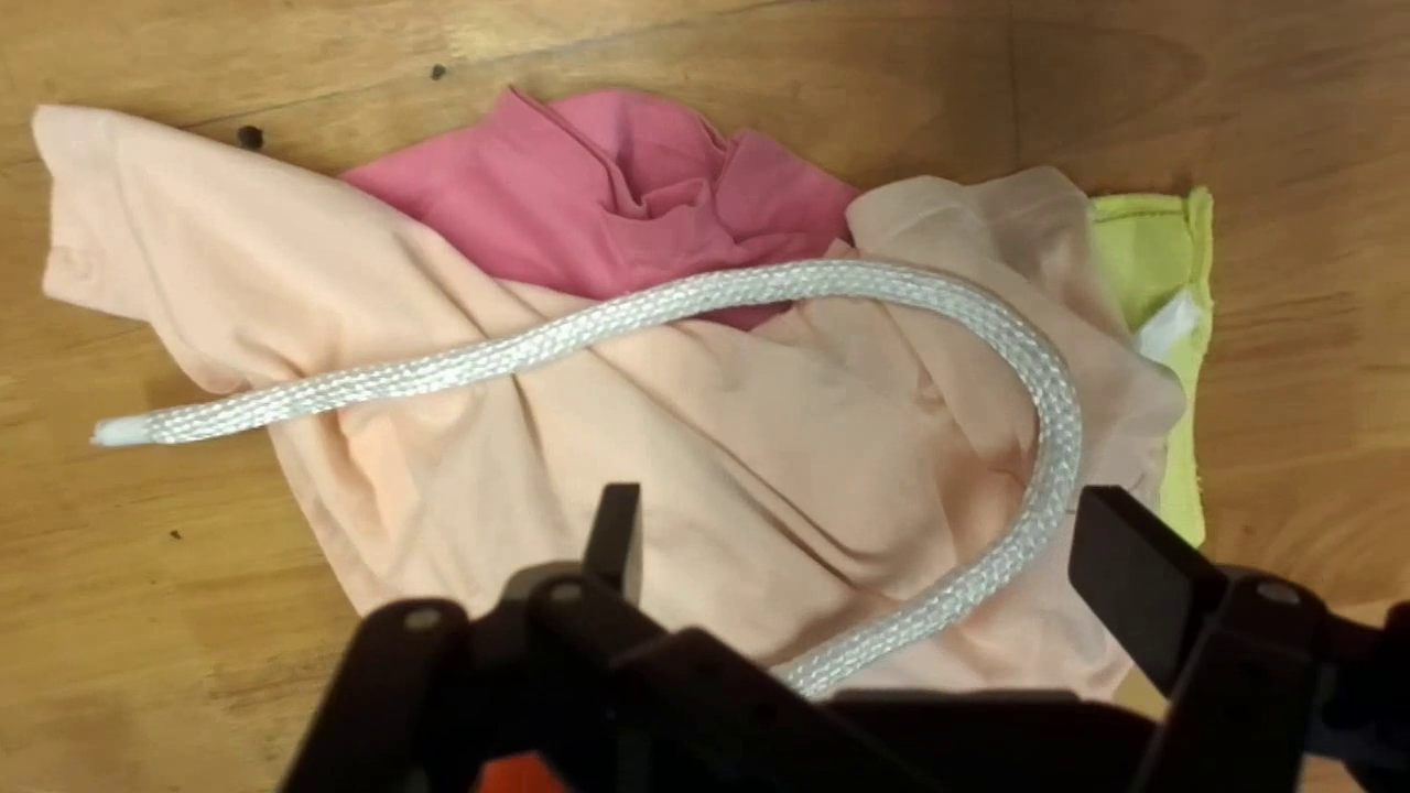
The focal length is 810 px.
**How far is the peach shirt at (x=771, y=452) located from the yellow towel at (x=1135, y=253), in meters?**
Somewhere around 0.167 m.

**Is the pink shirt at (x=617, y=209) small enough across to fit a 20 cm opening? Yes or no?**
yes

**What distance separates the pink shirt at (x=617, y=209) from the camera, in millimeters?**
Somewhere near 285 mm.

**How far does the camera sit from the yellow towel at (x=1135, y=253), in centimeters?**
Somewhere near 31.8 cm.

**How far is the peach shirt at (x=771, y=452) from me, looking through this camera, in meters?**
I'd estimate 0.285 m.

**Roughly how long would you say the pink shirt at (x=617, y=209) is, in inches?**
About 6.5 in, I think.

